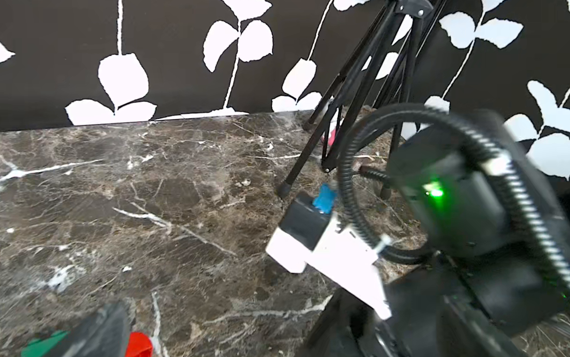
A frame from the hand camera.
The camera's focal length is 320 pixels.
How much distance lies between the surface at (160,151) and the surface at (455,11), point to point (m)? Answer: 0.696 meters.
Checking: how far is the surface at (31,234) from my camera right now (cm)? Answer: 36.5 centimeters.
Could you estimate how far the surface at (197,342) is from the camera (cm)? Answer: 35.0 centimeters.
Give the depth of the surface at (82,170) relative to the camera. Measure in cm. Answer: 44.3 centimeters.
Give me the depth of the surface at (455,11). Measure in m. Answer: 0.694 meters.
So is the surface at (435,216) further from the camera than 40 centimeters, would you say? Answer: No.
